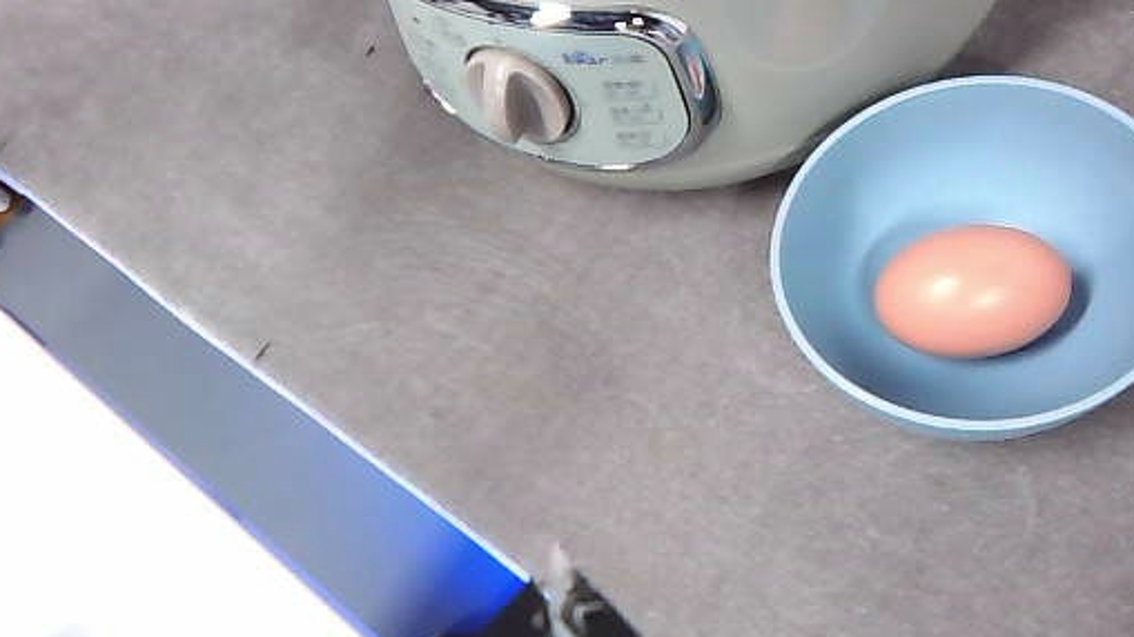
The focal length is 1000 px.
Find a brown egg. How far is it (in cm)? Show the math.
Position in the image: (970, 290)
Endpoints: (972, 226), (972, 357)
Apparent span = 357 − 226 = 131 px
Actual span ≈ 4.3 cm
Depth = focal length × actual span / apparent span = 1000 × 4.3 / 131 = 32.8 cm
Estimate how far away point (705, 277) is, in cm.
39.0
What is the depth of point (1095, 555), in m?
0.316
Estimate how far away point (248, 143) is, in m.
0.486
